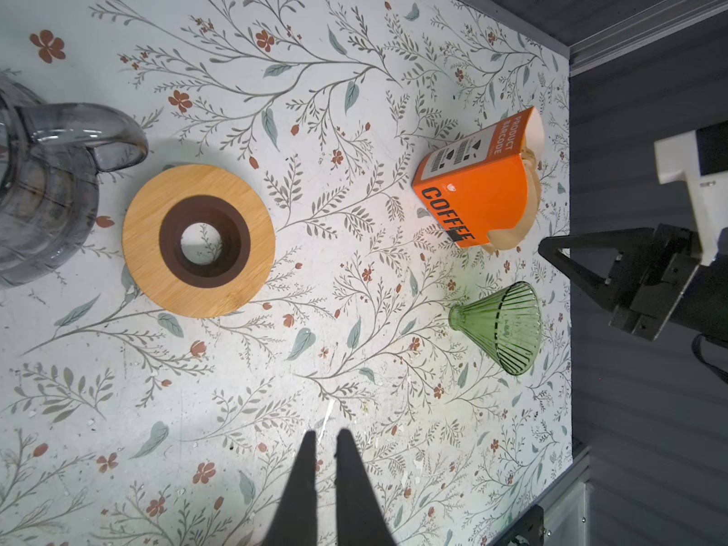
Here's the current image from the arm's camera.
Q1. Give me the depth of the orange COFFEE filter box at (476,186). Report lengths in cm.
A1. 30.1

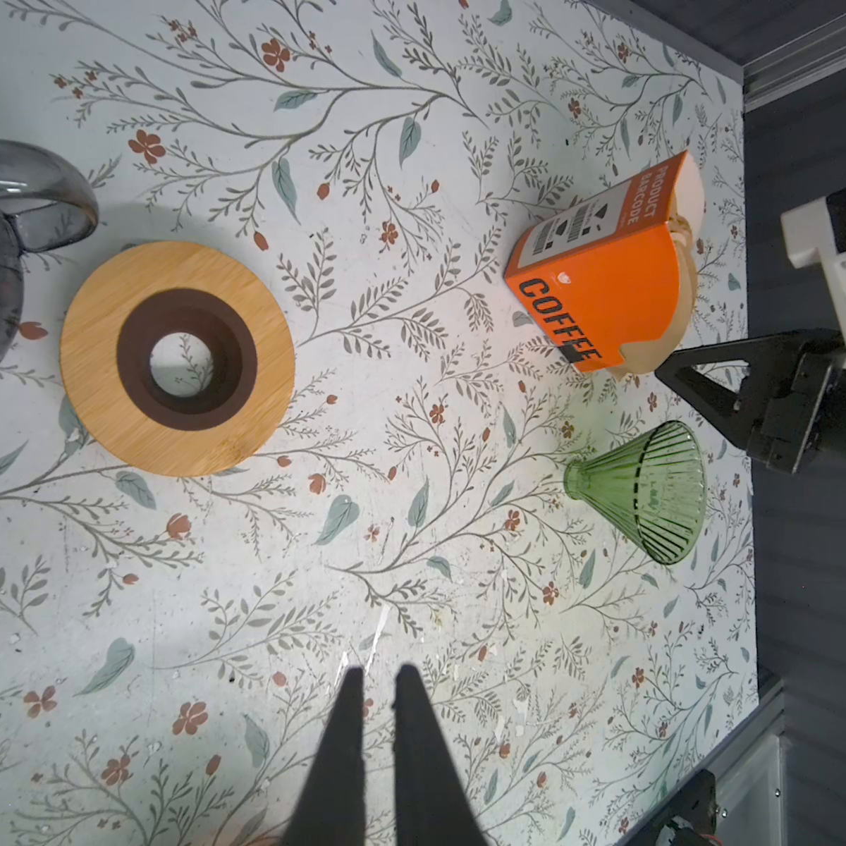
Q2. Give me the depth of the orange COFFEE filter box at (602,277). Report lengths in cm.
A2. 30.5

